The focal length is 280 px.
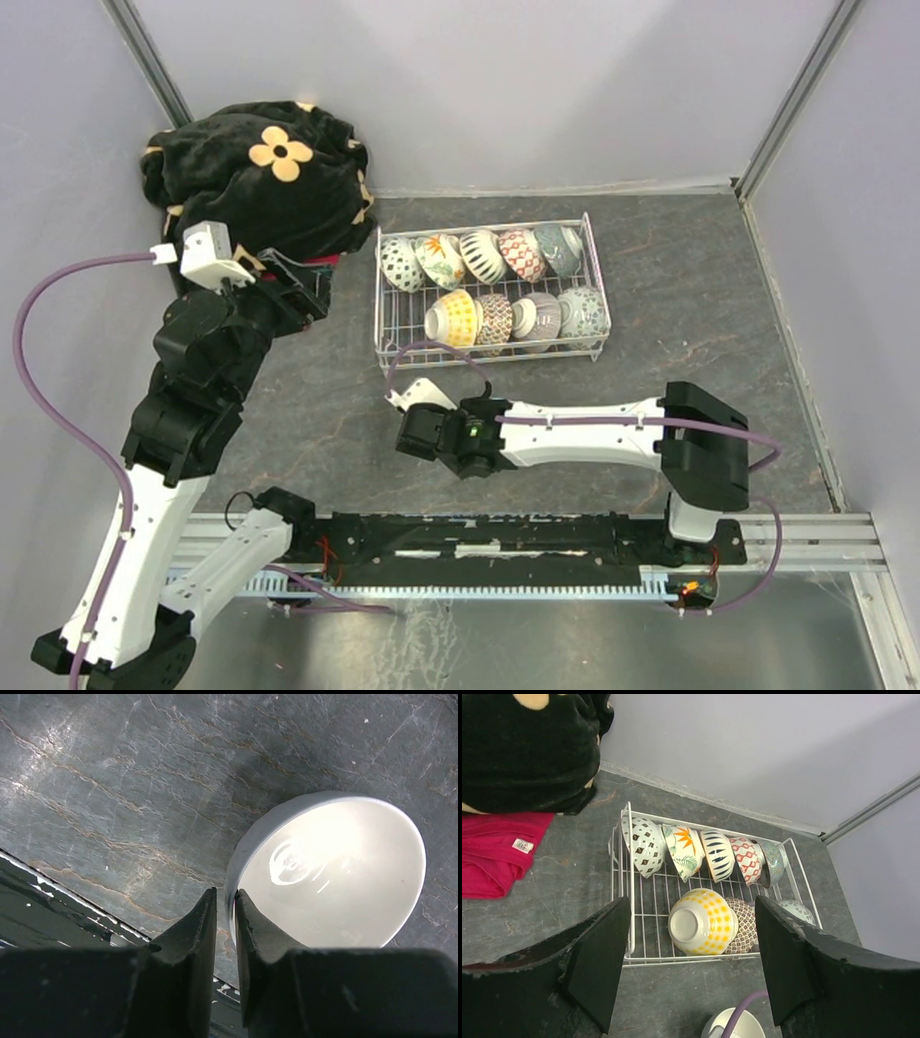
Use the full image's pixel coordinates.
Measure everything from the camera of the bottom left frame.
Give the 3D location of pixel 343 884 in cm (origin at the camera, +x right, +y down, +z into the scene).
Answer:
(8.1, 1.3, 19.7)

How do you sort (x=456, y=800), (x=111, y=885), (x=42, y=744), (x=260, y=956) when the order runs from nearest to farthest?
(x=260, y=956), (x=42, y=744), (x=111, y=885), (x=456, y=800)

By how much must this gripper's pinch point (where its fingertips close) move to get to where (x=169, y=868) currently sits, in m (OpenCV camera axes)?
(-0.040, -0.016, 0.048)

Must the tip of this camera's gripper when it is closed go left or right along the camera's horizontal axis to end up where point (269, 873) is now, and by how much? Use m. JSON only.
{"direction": "right", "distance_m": 0.030}

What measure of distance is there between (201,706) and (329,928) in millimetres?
165

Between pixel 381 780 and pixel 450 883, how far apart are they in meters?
0.139

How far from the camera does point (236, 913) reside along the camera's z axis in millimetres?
128

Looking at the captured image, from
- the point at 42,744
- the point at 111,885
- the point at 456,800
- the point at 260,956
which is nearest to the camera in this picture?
the point at 260,956

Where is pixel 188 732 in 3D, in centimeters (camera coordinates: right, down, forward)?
(-2.3, -7.9, 16.3)

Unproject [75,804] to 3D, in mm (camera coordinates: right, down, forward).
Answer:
(-93, -38, 168)

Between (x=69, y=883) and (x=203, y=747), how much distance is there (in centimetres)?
12.6

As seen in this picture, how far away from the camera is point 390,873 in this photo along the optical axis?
6.93 inches

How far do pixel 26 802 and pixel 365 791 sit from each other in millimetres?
223

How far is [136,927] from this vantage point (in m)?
0.213

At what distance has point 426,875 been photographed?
250 mm

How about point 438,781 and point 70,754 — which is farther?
point 438,781

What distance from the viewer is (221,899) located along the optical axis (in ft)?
0.711

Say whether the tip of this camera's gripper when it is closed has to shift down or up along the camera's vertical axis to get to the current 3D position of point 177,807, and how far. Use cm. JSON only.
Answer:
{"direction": "up", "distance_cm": 5.5}

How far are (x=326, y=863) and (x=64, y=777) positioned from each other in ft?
0.577

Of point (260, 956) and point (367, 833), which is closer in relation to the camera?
point (260, 956)

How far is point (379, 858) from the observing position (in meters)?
0.177

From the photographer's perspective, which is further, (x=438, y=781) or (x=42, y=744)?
(x=438, y=781)

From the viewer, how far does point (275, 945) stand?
0.254 ft

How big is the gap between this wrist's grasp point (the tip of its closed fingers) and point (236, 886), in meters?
0.012

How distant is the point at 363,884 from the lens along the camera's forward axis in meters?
0.190

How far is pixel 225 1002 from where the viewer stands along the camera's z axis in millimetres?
267

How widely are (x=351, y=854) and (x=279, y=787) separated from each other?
6.6 cm
